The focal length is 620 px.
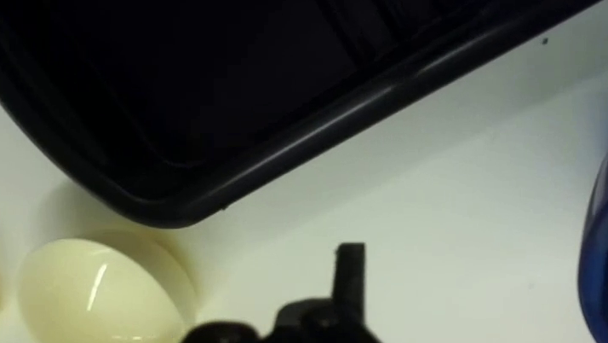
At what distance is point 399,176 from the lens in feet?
0.792

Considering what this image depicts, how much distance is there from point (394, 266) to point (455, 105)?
7.5 cm

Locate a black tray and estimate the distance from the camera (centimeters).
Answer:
[202,58], 25.5 centimeters

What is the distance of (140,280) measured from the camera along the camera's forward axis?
30.4cm

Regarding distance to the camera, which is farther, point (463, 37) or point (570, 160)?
point (570, 160)

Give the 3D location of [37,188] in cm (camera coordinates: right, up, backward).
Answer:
(-12.5, -0.8, -30.9)

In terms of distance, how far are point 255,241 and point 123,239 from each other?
5.9 centimetres

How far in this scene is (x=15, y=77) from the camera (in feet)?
0.840

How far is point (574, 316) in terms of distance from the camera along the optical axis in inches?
9.46

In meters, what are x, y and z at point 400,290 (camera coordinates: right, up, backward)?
(0.041, -0.051, -0.262)

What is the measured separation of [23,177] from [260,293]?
125mm

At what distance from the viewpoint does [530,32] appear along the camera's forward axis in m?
0.182

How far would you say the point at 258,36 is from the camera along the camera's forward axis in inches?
9.55

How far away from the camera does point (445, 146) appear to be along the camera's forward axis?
23.1cm

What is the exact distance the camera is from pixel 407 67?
200 millimetres

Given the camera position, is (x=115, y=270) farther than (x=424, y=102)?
Yes

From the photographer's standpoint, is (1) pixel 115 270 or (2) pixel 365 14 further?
(1) pixel 115 270

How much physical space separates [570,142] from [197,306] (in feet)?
0.607
